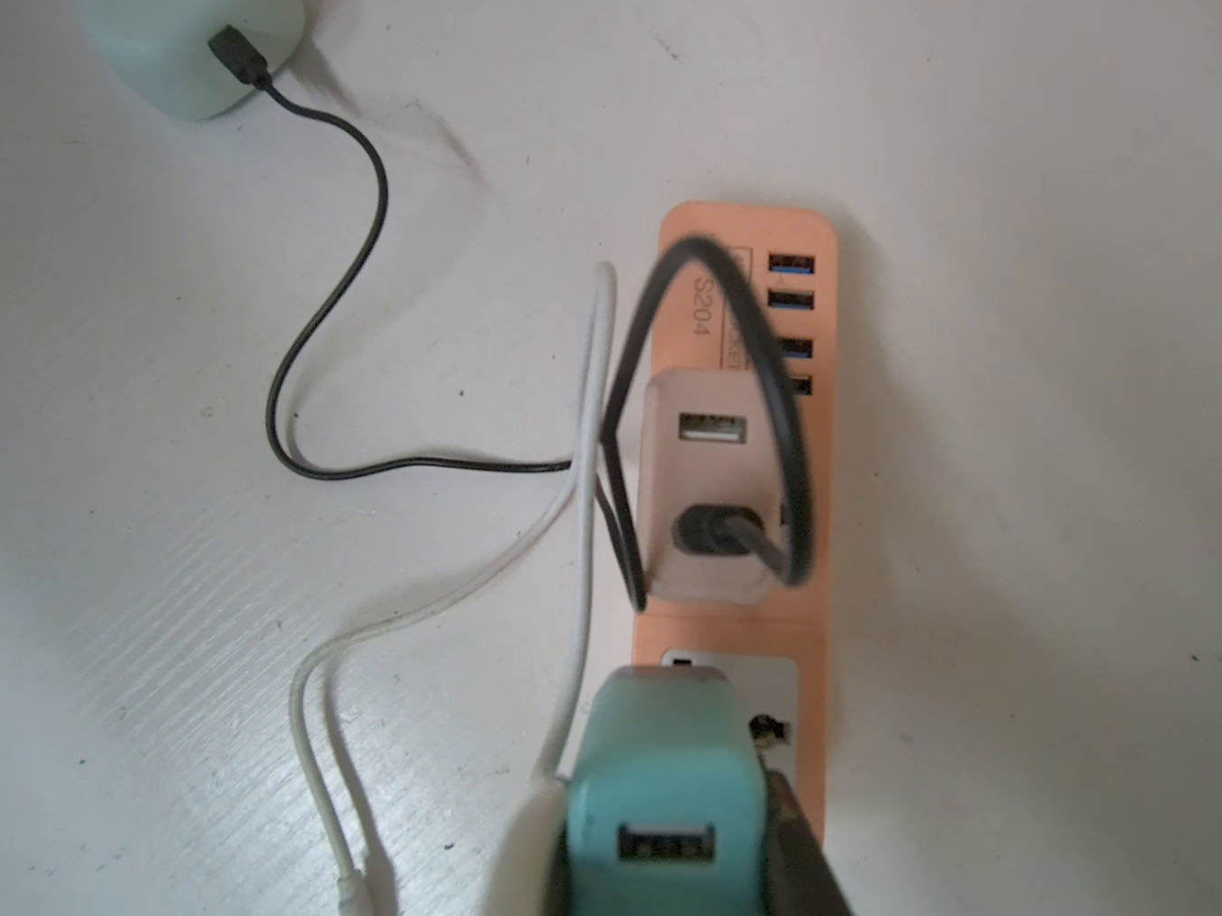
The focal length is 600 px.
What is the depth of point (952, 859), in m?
0.174
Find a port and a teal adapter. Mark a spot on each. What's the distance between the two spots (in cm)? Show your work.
Port: at (644, 844), depth ≈ 8.1 cm
Teal adapter: at (668, 788), depth ≈ 8.0 cm
Offset across the image ≈ 0.8 cm
Depth offset = 8.1 − 8.0 = 0.1 cm
Total distance = √(offset across the image² + depth offset²) = √(0.8² + 0.1²) = 0.8 cm
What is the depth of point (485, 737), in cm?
17.5
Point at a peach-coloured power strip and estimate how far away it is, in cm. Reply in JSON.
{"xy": [781, 627], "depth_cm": 15.1}
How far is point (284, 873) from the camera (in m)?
0.169
